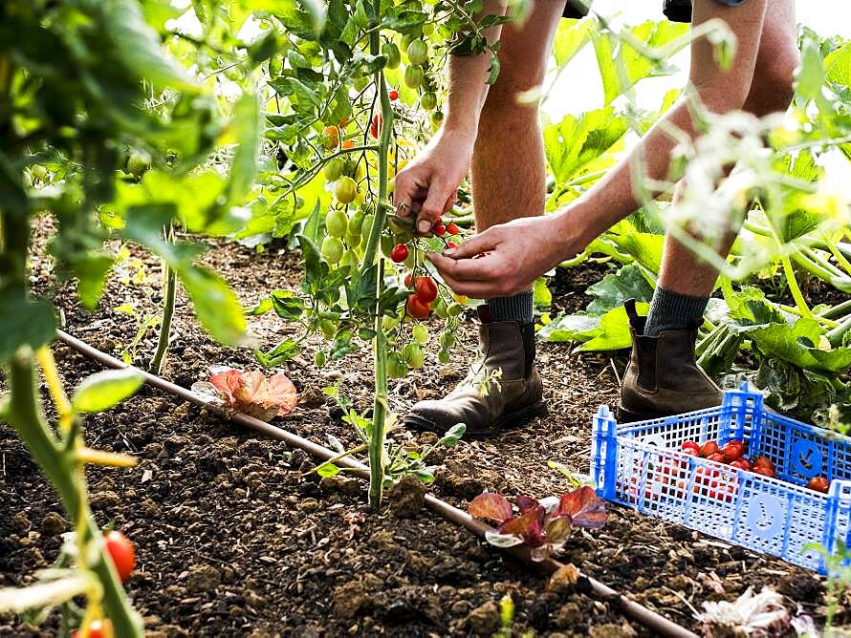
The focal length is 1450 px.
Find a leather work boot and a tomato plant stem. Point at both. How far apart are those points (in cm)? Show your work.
Leather work boot: pixel (500, 393), depth ~ 236.3 cm
Tomato plant stem: pixel (166, 312), depth ~ 231.9 cm
Gap in the image plane ~ 55.1 cm
Depth gap = 236.3 - 231.9 = 4.4 cm
Straight-line distance = sqrt(gap in the image plane**2 + depth gap**2) = sqrt(55.1**2 + 4.4**2) = 55.3 cm
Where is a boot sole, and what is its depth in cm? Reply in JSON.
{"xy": [485, 432], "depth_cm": 233.9}
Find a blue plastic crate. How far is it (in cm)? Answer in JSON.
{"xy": [754, 496], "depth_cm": 193.8}
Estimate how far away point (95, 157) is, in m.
1.29
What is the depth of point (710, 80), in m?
2.06
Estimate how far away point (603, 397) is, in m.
2.54
